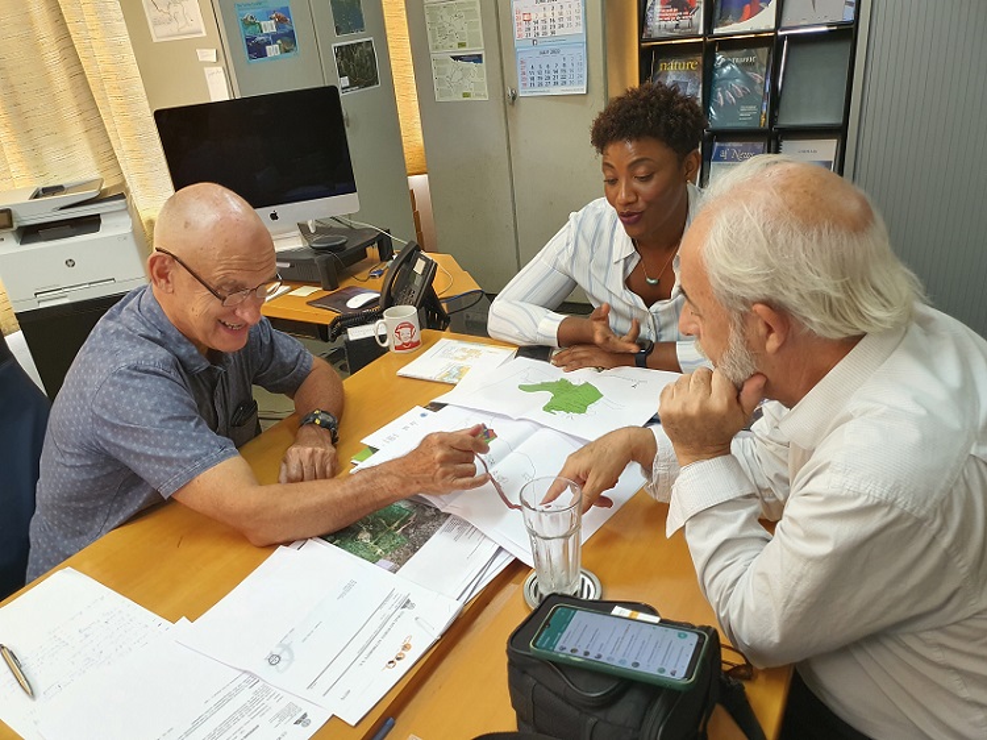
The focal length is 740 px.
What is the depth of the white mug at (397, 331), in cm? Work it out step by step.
Edge pixels: (400, 305), (400, 353)
Physical size: about 11.4 cm
Size in pixels = 353 - 305 = 48 px
Distance from the camera = focal length * physical size / size in pixels = 740 * 11.4 / 48 = 175.8 cm
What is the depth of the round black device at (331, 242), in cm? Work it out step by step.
Edge pixels: (309, 243), (347, 243)
Physical size: about 11.6 cm
Size in pixels = 347 - 309 = 38 px
Distance from the camera = focal length * physical size / size in pixels = 740 * 11.6 / 38 = 225.9 cm
